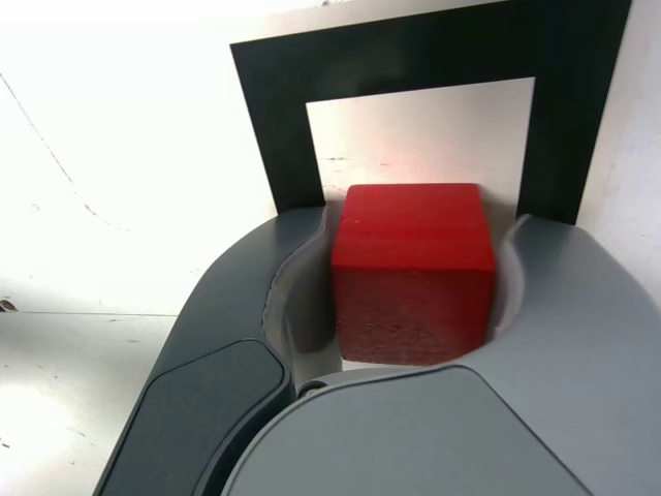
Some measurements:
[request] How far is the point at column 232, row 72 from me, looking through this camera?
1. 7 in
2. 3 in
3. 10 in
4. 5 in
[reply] 4.
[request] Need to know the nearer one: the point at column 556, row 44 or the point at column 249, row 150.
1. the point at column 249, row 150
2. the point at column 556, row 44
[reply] 2.
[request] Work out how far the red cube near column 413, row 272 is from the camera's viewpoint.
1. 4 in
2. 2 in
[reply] 1.
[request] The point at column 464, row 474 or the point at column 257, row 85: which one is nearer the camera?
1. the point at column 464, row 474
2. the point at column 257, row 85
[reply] 1.
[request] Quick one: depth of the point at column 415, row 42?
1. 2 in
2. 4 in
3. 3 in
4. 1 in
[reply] 2.
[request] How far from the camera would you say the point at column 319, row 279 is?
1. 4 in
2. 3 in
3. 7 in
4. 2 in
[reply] 1.
